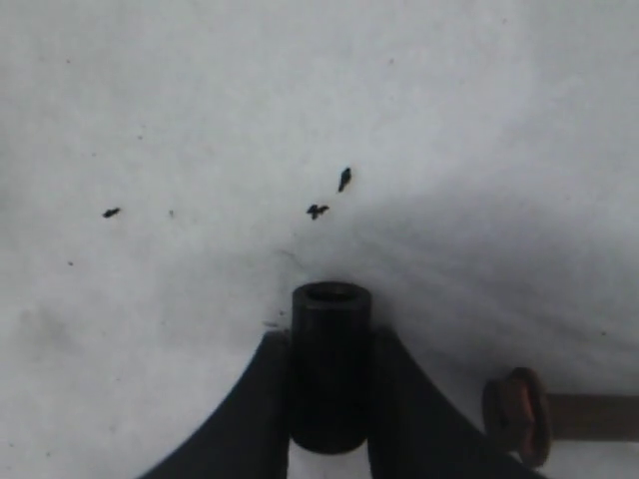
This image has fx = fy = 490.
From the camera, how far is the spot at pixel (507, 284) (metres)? Approximately 0.101 m.
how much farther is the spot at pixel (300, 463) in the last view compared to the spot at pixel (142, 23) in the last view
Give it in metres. Approximately 0.023 m.
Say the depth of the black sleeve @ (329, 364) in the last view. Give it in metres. Approximately 0.098 m.
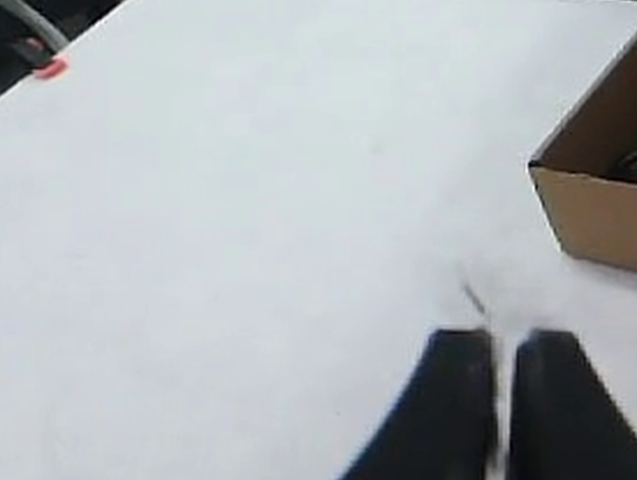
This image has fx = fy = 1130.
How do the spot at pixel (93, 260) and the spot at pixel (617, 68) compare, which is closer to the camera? The spot at pixel (617, 68).
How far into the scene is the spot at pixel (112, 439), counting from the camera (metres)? Approximately 0.492 m.
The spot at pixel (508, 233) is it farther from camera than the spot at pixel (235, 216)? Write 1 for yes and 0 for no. 0
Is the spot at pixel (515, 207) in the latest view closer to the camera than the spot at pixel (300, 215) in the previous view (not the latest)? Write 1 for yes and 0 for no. 0
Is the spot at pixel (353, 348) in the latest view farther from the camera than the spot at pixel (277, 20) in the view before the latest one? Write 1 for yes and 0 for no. 1
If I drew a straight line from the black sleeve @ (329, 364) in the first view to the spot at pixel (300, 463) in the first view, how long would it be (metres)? Approximately 0.035 m.
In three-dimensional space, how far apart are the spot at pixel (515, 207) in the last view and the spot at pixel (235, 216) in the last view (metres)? Approximately 0.153 m.
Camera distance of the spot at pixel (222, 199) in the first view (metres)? Approximately 0.101 m.
